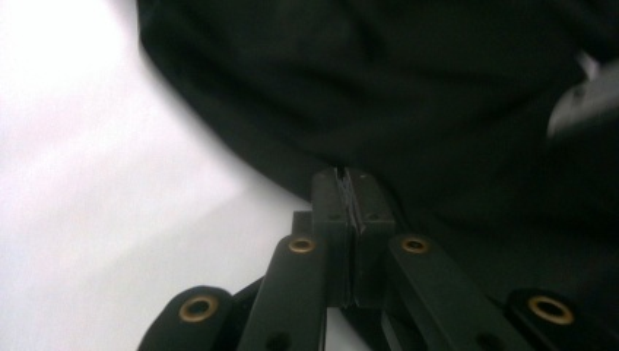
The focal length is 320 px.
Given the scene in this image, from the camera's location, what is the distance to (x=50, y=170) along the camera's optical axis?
10.3 cm

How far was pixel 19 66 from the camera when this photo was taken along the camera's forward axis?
113 mm

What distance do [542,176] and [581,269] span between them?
0.04m

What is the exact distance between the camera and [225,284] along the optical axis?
10.1 cm

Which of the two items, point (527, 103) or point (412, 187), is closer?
point (412, 187)

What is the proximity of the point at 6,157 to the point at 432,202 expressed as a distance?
0.14 m

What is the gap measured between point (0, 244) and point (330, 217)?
3.85 inches

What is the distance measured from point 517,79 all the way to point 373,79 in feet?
0.28

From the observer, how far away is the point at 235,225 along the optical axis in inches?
3.99

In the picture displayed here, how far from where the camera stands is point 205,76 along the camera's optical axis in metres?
0.10

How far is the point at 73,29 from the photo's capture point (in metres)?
0.12

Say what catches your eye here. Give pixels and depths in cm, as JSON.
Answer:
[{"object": "cloth", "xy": [365, 88], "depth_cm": 12.3}]

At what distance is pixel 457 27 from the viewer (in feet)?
0.53

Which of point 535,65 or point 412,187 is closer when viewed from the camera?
point 412,187

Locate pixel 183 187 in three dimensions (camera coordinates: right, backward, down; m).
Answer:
(-0.043, -0.109, 0.004)

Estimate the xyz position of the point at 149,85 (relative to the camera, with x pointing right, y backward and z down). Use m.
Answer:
(-0.060, -0.117, -0.034)

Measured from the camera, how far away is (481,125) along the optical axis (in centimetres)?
13.6

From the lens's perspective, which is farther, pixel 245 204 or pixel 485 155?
pixel 485 155
